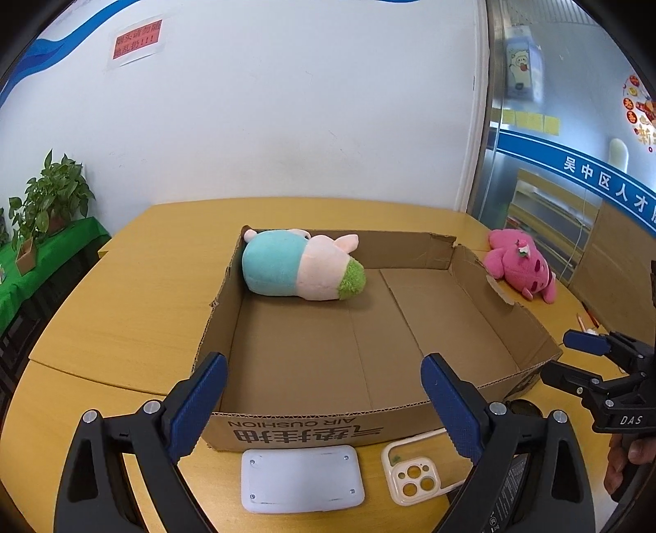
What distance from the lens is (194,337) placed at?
1.041 feet

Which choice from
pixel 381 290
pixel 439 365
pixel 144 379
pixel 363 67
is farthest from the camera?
pixel 363 67

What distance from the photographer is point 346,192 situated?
36.32 inches

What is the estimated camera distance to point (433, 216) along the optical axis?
872mm

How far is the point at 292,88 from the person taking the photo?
669 mm

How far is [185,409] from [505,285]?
0.664 meters

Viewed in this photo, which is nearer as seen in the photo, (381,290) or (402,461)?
(402,461)

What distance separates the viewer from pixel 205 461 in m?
0.183

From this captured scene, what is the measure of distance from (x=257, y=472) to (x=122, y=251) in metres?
0.632

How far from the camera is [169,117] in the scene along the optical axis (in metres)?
0.634

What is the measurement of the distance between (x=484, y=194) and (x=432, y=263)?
2.482 feet

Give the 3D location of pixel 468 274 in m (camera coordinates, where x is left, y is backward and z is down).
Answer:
(-0.288, -0.448, -0.018)

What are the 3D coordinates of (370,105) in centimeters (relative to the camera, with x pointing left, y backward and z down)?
(-16.5, -73.4, -64.1)

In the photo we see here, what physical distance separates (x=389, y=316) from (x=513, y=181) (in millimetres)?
912

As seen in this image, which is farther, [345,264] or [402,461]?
[345,264]

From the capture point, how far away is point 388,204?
93.2cm

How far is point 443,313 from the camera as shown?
0.397m
